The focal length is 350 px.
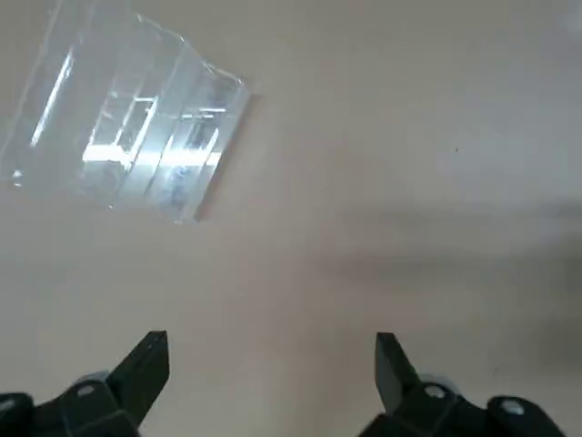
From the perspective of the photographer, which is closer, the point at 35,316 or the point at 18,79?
the point at 18,79

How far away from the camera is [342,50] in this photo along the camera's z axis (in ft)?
1.817

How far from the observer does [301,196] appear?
22.87 inches

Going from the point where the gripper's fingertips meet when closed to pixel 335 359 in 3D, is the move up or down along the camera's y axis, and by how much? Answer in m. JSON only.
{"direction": "down", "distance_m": 0.183}

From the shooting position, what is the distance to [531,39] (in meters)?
0.545

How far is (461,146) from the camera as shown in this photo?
565 millimetres

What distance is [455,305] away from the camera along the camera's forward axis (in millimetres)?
592

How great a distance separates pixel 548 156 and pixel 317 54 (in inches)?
15.97

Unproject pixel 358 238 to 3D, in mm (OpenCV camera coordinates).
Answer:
(110, 26, 586)

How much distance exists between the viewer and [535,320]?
59.1cm

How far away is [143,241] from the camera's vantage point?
595mm

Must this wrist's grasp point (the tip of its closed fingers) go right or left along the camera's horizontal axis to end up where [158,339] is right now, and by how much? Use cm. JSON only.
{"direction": "left", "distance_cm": 4.8}

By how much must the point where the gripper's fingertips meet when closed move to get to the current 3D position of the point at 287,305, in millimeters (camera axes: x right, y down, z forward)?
(0, 89, 445)

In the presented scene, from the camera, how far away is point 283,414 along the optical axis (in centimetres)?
62.1

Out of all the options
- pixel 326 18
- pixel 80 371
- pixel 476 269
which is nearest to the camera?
pixel 326 18

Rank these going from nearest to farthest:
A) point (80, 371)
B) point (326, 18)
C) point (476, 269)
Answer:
point (326, 18) < point (476, 269) < point (80, 371)

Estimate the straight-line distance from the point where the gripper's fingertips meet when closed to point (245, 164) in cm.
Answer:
45.1

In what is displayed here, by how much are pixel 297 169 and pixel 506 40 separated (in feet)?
1.258

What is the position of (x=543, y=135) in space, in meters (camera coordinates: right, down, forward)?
(0.402, -0.142, 0.560)

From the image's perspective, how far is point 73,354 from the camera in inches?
24.41

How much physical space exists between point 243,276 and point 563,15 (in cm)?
64.8

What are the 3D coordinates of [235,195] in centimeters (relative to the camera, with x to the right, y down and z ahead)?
(-9.5, -4.7, 58.3)

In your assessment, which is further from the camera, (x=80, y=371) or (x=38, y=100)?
(x=80, y=371)

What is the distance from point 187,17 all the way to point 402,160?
16.14 inches

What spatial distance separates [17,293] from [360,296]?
0.594 m

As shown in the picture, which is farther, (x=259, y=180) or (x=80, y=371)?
(x=80, y=371)

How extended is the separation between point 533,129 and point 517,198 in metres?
0.111
